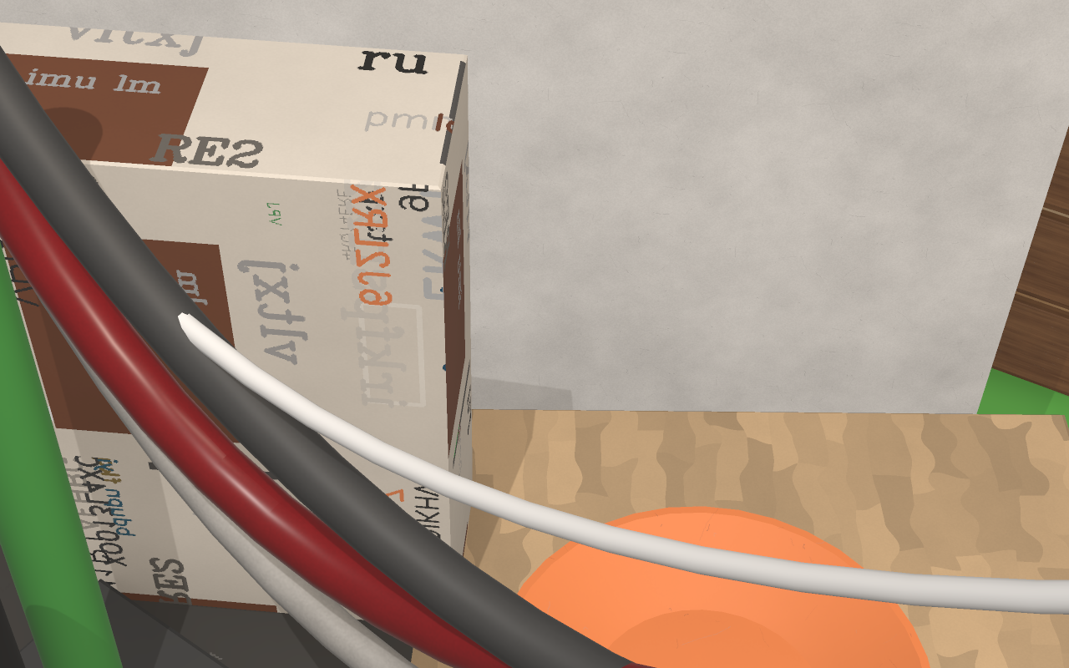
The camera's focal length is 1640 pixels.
how far apart pixel (196, 649) and pixel (861, 624)
I need it in centimetres.
=> 23.8 centimetres
Who's closer to the camera, pixel (247, 152) or pixel (464, 613)?
=> pixel (464, 613)
what depth is pixel (53, 596) at
I need it in centimetres.
=> 48.9 centimetres
